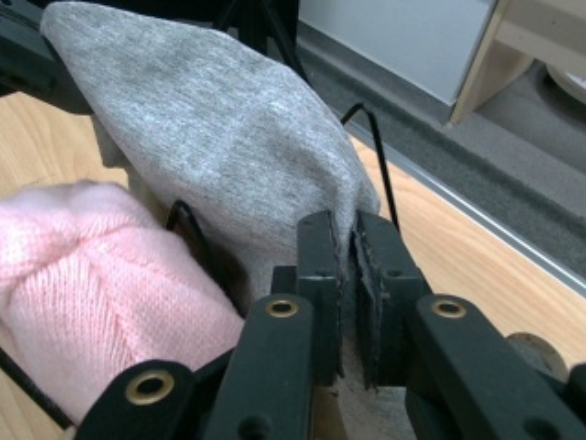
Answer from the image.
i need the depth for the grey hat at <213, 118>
10.7 cm
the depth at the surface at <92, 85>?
13.0 cm
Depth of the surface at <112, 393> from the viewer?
5.3 cm
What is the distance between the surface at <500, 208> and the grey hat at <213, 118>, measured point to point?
122.3 cm
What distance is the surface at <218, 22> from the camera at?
138.8 cm
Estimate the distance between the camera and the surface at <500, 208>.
115.2 cm
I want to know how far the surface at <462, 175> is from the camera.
123.3 cm
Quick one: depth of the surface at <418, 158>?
127.0 cm
